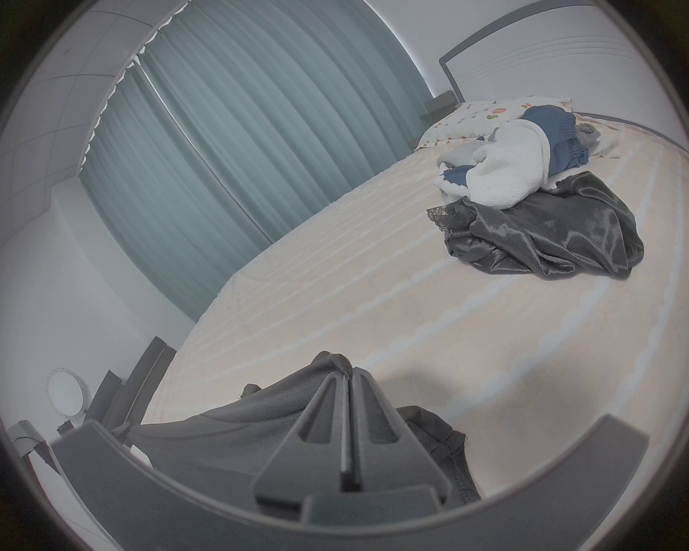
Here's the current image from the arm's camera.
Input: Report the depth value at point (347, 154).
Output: 46.9 inches
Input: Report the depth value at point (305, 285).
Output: 16.5 inches
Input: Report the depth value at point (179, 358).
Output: 24.7 inches
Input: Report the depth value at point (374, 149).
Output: 46.6 inches
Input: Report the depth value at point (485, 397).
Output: 4.0 inches
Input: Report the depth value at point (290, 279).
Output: 19.7 inches
